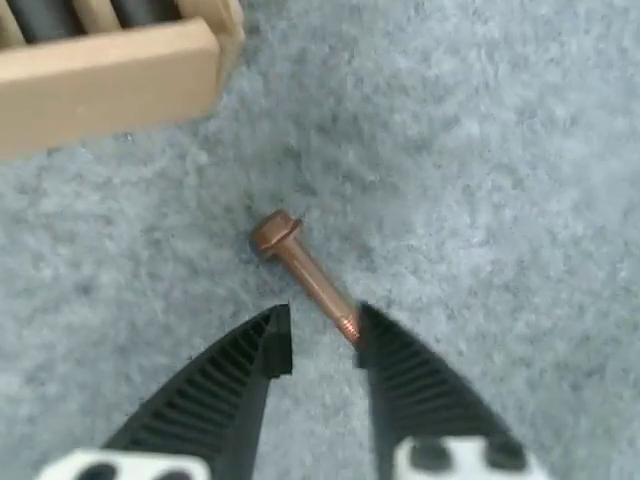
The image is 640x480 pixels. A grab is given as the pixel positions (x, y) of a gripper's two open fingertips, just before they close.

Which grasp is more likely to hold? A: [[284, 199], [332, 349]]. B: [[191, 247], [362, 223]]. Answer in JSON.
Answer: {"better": "B", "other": "slips"}

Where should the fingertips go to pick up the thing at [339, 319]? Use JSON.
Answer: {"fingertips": [[258, 339], [356, 214]]}

